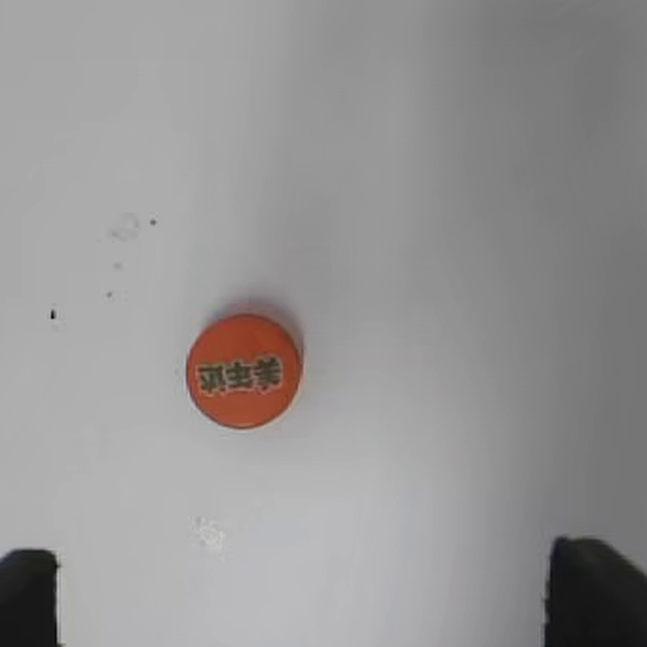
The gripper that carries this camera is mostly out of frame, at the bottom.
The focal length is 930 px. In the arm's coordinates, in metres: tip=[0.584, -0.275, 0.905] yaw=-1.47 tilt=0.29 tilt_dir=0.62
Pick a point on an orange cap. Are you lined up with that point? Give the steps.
Orange cap: at (243, 365)
Going straight down, the gripper lands at: (366, 434)
Offset right in the picture: about -0.030 m
Offset up in the picture: about 0.020 m
Picture right, in the arm's axes = (cos(yaw), sin(yaw)) = (cos(-1.47), sin(-1.47)) = (0.101, -0.995)
Picture up, in the arm's axes = (-sin(yaw), cos(yaw)) = (0.995, 0.101)
Move = offset right * picture right + offset up * picture up = -0.030 * (0.101, -0.995) + 0.020 * (0.995, 0.101) = (0.017, 0.032) m
Goal = tip + move = (0.584, -0.275) + (0.017, 0.032) = (0.601, -0.243) m
Distance to move = sqrt(0.017^2 + 0.032^2) = 0.036 m
Lined up (within 0.02 m)? 0.036 >= 0.02, so no
